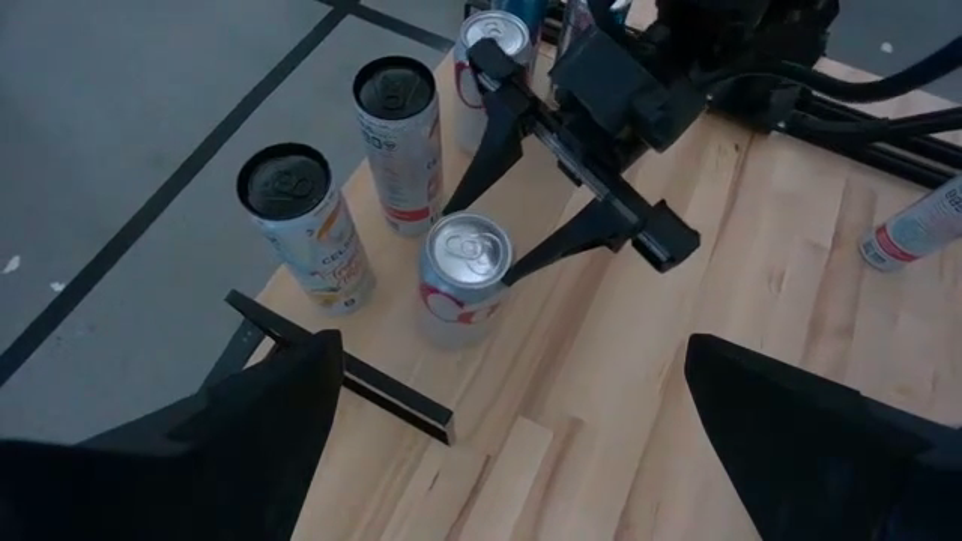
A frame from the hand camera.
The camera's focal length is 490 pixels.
Q1. Measure the sideways offset of the Diet can @ (469,253) from the jaws. Use millimetres. Roughly is fine. Number only. Positive means right.
A1. -20

Q2. How far forward of the tool tip is the Diet can @ (469,253), along the tool axis? Use millimetres. Roughly is fine. Number only.
A2. 188

